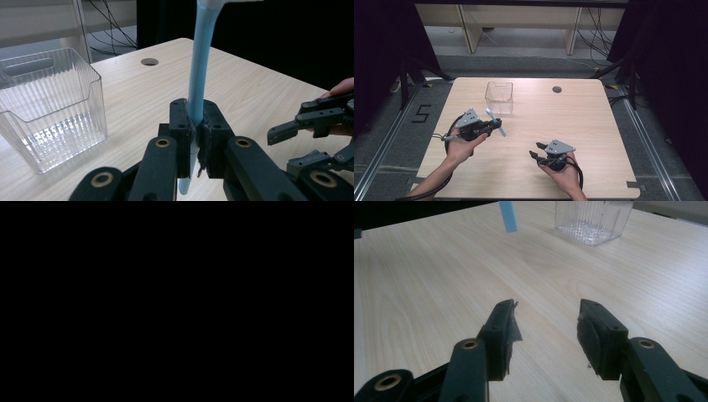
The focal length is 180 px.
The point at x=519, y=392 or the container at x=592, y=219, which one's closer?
point at x=519, y=392
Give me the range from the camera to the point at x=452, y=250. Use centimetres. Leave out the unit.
28.4
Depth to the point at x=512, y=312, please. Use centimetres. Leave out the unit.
9.7
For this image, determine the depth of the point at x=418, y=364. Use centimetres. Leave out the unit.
14.9
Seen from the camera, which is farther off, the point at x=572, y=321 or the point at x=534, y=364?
point at x=572, y=321
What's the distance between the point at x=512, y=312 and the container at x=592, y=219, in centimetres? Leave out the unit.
24.1
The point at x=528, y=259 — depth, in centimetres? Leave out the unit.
26.5
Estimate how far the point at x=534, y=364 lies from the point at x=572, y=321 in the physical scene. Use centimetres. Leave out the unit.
5.9
